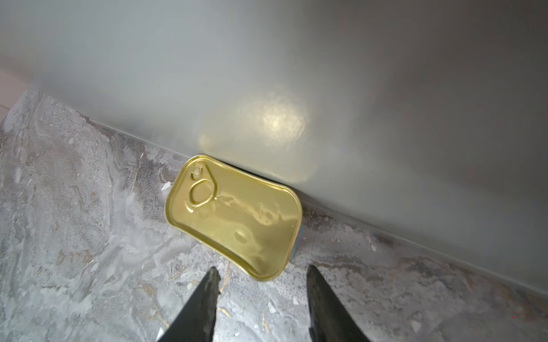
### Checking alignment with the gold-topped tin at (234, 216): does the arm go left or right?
left

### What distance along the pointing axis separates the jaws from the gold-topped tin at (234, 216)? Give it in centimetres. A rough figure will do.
4

